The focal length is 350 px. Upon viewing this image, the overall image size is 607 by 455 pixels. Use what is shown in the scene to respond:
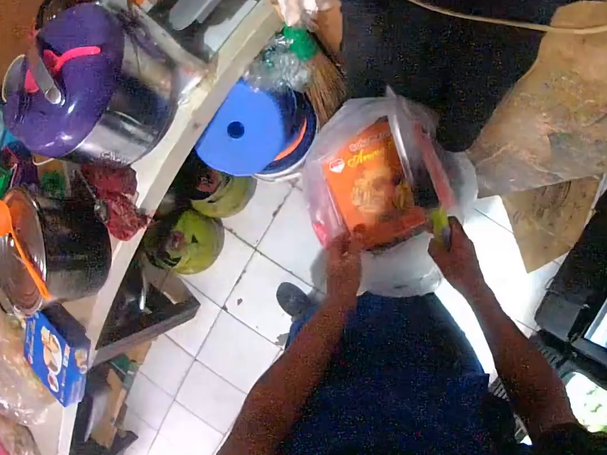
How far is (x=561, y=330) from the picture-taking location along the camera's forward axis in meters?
0.942

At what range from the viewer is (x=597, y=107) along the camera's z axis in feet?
1.074

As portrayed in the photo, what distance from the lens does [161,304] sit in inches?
49.30

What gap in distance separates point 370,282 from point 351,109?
0.316 m

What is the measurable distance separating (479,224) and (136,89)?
4.003 feet

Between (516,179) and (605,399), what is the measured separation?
2.513 ft

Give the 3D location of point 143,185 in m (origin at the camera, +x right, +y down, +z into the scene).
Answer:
(-0.325, -0.077, 0.650)

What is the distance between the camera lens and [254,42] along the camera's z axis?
0.636 m

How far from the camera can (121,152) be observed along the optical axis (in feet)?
1.841

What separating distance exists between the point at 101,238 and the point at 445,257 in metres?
0.661

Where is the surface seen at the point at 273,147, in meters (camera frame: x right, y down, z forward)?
(-0.071, -0.183, 0.797)

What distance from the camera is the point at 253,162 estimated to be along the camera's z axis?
2.625ft

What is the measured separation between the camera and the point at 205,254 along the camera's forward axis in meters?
1.274

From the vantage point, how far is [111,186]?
0.642 metres

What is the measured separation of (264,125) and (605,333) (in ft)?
3.946

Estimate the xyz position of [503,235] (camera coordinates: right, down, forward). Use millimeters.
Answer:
(772, 45, 1201)

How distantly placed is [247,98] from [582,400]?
51.85 inches

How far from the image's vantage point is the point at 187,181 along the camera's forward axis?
43.85 inches
